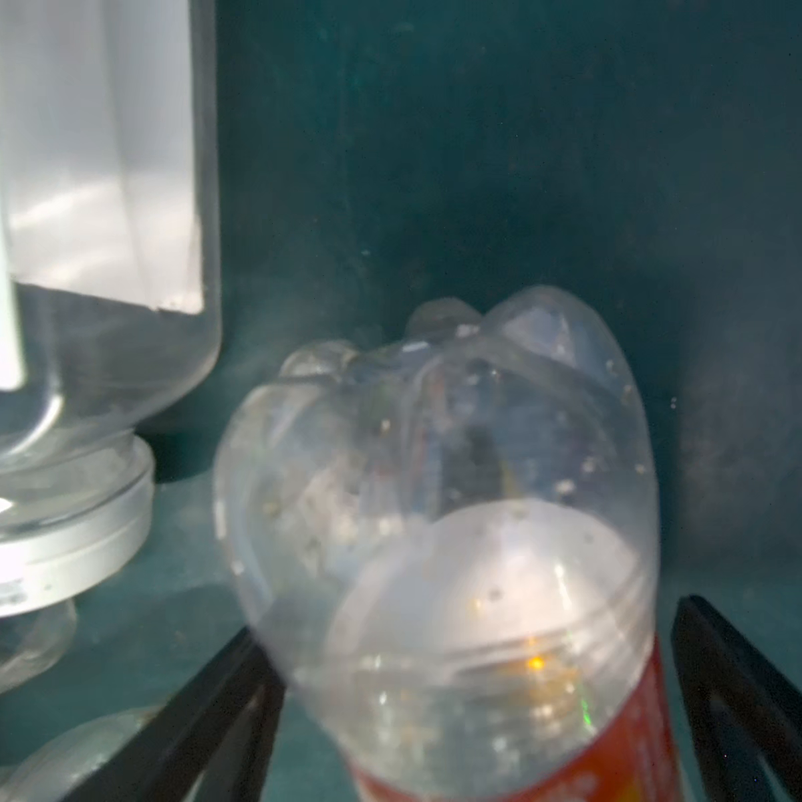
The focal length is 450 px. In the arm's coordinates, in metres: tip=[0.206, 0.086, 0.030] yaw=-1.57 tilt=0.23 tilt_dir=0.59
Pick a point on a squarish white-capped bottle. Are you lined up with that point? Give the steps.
Squarish white-capped bottle: pixel (21, 248)
Going straight down, the gripper lands at: (472, 557)
Offset right in the picture ≈ -0.060 m
Offset up in the picture ≈ 0.072 m
Picture right, in the arm's axes = (cos(yaw), sin(yaw)) = (cos(-1.57), sin(-1.57)) = (0.001, -1.000)
Picture up, in the arm's axes = (-sin(yaw), cos(yaw)) = (1.000, 0.001)
Move = offset right × picture right + offset up × picture up = -0.060 × (0.001, -1.000) + 0.072 × (1.000, 0.001) = (0.072, 0.060) m
Target = tip + move = (0.206, 0.086) + (0.072, 0.060) = (0.278, 0.146) m
Length of the move = √(0.072² + 0.060²) = 0.094 m
Lined up (within 0.02 m)? 0.094 ≥ 0.02, so no
